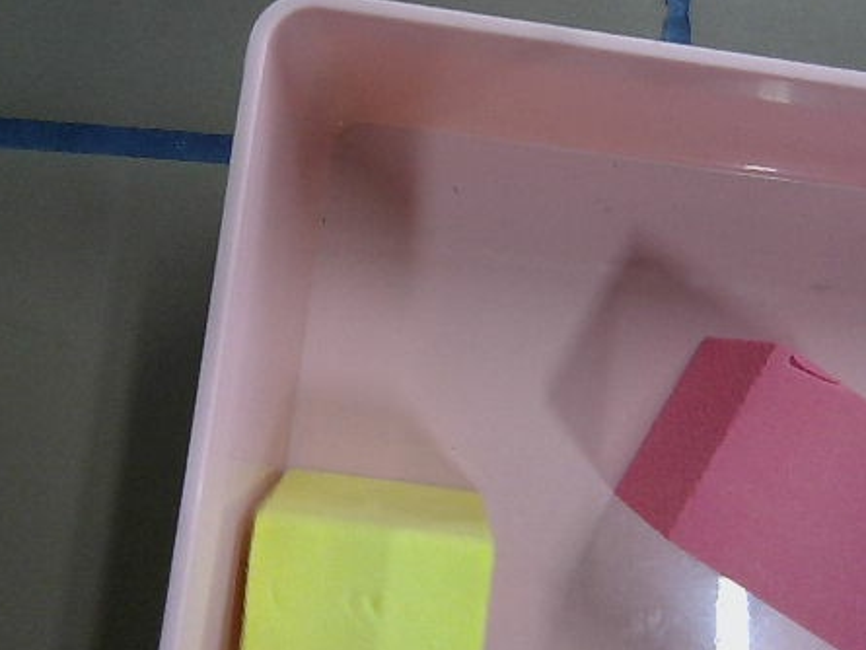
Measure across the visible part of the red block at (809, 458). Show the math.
Actual span ≈ 6.0 cm
Endpoints: (732, 579), (852, 392)
Apparent span = √((852 - 732)² + (579 - 392)²) = 222 px
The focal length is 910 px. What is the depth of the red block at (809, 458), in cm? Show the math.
Depth = focal length × actual span / apparent span = 910 × 6.0 / 222 = 24.6 cm
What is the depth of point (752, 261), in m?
0.31
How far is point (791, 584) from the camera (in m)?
0.24
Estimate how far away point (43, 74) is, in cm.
30.3
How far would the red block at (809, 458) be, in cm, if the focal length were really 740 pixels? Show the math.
Depth = focal length × actual span / apparent span = 740 × 6.0 / 222 = 20.0 cm
